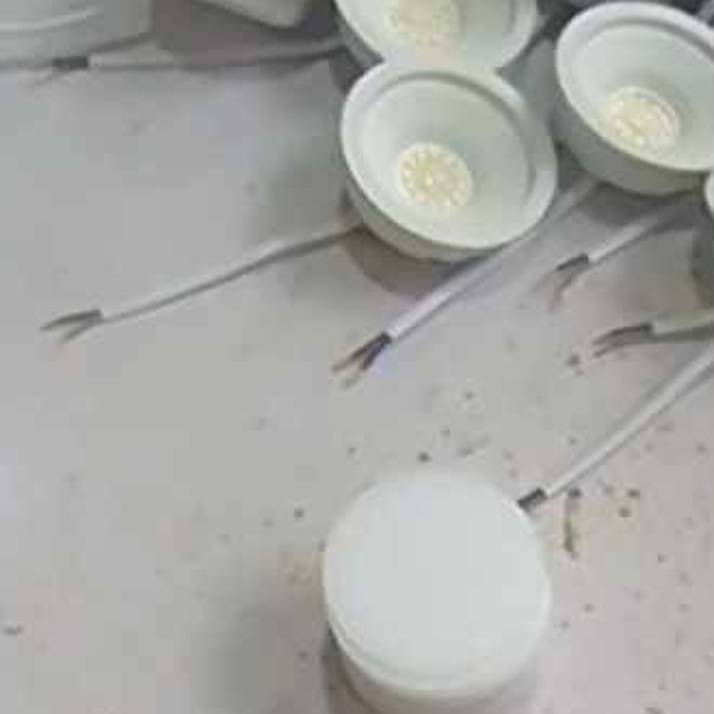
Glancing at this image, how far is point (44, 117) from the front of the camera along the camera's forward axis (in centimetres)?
54.3

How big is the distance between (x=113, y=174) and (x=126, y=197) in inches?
0.44

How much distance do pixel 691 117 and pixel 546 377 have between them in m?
0.109

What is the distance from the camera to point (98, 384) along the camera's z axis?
0.489m

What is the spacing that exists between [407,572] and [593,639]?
0.074 meters

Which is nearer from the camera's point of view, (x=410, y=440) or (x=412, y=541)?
(x=412, y=541)

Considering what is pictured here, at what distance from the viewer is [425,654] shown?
1.293 feet

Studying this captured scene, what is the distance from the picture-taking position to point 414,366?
486 mm

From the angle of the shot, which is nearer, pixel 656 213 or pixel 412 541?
pixel 412 541

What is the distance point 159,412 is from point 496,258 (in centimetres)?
12.4

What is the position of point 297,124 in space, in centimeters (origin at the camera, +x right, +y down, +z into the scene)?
(-2.0, -8.1, 53.8)

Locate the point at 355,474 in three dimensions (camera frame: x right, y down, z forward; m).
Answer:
(0.000, 0.037, 0.468)

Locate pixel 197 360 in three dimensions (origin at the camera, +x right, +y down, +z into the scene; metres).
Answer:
(-0.052, 0.002, 0.493)

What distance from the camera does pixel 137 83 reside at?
21.70 inches

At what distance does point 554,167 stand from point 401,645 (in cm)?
18.9

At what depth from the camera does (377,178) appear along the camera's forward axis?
1.578ft

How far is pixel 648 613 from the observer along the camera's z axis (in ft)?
1.445

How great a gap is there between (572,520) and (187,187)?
0.180 metres

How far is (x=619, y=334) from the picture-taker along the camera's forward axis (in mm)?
489

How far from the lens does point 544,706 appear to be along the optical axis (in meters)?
0.426
